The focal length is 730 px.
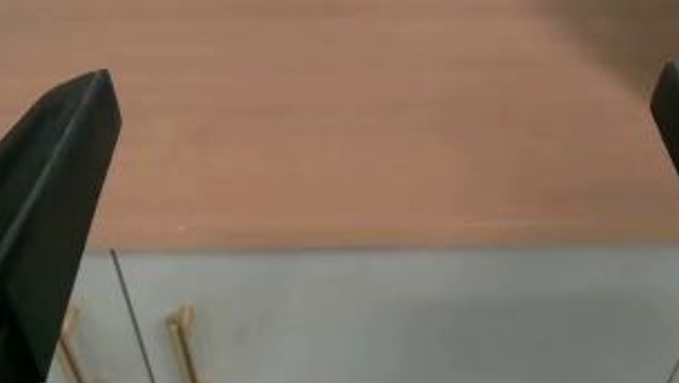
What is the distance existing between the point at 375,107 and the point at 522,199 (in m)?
0.129

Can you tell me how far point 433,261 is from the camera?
46.6 cm

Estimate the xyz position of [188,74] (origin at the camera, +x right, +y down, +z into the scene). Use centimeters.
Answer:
(-11.8, -9.1, 55.2)

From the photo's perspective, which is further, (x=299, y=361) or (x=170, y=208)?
(x=299, y=361)

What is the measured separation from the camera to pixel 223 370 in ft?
1.851

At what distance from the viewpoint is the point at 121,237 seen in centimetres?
43.6

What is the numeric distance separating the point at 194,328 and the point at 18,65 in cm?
25.3

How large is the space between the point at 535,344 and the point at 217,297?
238 millimetres

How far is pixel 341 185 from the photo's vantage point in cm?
46.1

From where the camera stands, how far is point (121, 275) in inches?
18.53

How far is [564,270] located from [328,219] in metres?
0.163

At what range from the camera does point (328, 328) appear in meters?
0.521

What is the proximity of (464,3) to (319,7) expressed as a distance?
5.08 inches

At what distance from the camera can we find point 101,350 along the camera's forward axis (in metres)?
0.544

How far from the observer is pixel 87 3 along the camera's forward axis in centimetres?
63.5

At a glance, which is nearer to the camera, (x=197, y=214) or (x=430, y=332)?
(x=197, y=214)

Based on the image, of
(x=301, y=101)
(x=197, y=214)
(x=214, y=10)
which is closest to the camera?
(x=197, y=214)

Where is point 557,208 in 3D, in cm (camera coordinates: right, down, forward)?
(13.4, 1.0, 44.5)

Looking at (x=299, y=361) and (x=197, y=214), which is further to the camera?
(x=299, y=361)

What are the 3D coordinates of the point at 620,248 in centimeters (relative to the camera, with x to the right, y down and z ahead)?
(17.5, 3.5, 45.2)

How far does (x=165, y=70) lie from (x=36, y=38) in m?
0.130

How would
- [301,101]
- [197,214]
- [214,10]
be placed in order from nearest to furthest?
[197,214] < [301,101] < [214,10]

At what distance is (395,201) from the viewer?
451mm
